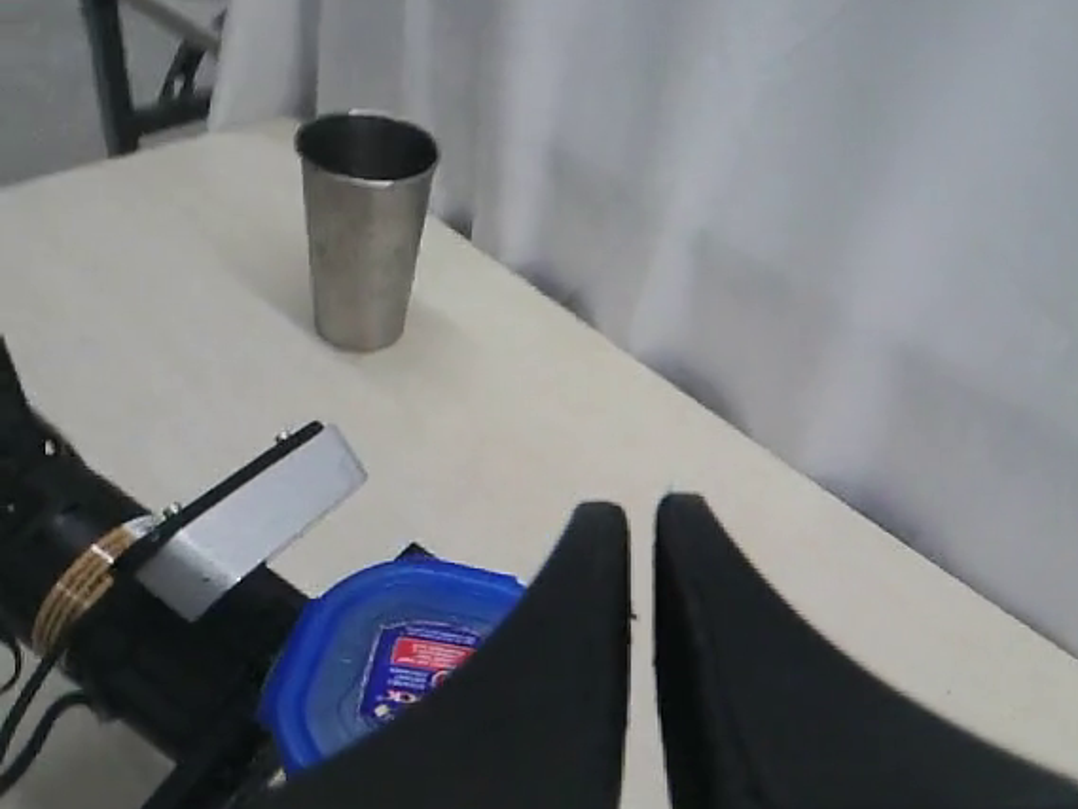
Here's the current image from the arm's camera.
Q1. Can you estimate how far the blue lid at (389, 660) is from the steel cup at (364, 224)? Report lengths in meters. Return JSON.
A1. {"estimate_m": 0.386}

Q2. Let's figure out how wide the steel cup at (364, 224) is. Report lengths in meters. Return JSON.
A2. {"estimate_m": 0.076}

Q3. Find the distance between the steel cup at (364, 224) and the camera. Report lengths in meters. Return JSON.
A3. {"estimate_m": 0.626}

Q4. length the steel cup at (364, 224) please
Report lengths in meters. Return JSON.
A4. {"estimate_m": 0.173}

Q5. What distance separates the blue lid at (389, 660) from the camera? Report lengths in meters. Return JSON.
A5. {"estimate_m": 0.297}

